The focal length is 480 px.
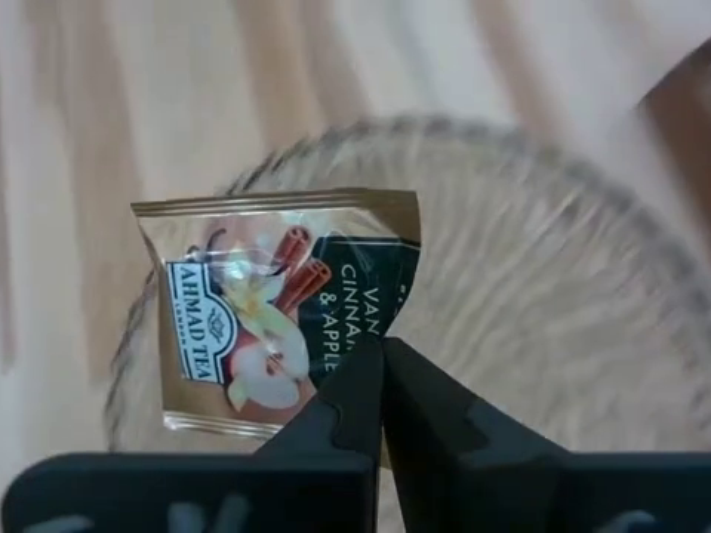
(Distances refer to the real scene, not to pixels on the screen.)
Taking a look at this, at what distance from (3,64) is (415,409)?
15.96 inches

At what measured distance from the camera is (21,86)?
32.8 cm

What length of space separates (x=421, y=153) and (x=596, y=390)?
0.18 m

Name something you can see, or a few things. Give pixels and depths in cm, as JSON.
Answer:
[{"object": "tea sachet", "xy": [280, 313], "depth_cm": 11.6}]

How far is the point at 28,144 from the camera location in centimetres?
31.6

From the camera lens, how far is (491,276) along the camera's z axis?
30.2 centimetres

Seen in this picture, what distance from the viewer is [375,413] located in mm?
70

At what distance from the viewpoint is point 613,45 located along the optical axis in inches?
14.24

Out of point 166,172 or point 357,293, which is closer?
point 357,293

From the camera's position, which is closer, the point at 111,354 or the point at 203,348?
the point at 203,348

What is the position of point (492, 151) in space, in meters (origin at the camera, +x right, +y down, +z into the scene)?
(0.092, -0.077, 0.328)

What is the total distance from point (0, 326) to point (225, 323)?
0.803 feet

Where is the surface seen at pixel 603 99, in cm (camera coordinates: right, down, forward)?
(17.6, -11.8, 34.8)

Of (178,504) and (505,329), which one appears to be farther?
(505,329)

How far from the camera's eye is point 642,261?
1.018 ft

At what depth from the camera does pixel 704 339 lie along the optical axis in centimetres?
29.7

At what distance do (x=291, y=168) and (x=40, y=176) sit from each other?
0.17 meters

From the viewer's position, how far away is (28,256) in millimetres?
294
